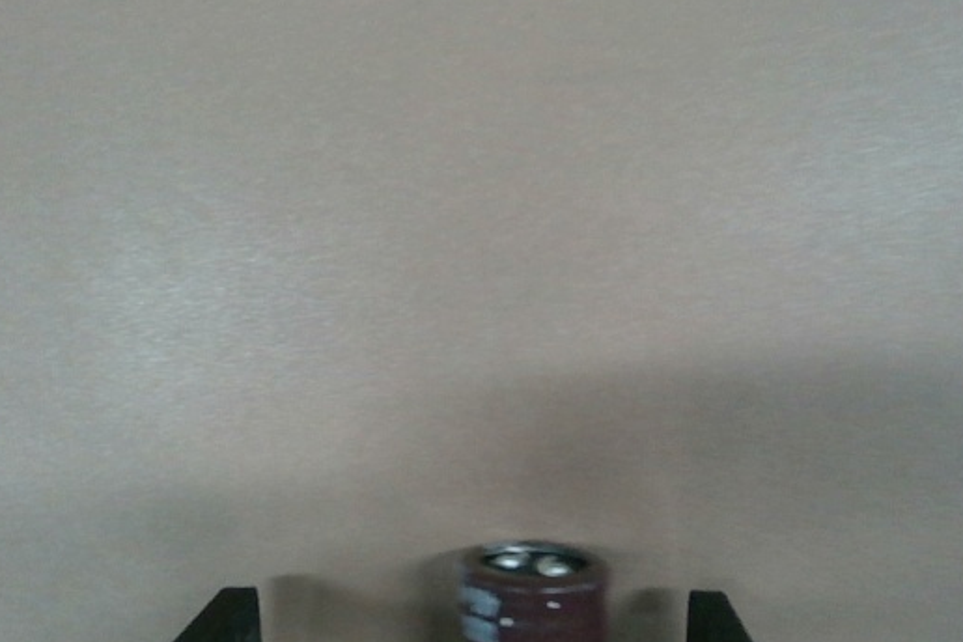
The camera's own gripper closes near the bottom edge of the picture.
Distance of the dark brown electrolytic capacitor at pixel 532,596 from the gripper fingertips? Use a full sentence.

Measured from the fingertips, the dark brown electrolytic capacitor at pixel 532,596 is 4.4 cm away.

